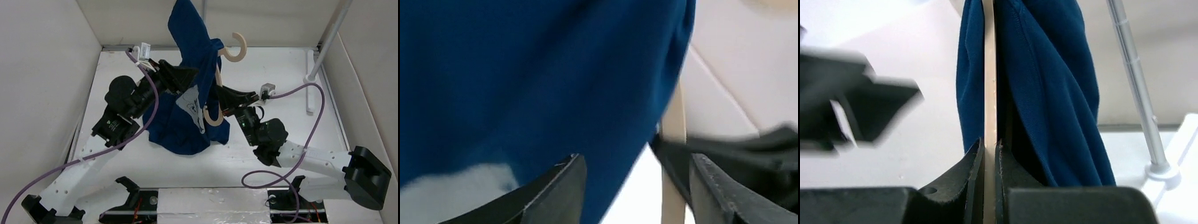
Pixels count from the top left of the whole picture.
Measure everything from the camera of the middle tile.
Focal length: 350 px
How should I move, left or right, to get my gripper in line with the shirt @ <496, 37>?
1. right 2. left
2
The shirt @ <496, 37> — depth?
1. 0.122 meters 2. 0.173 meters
2
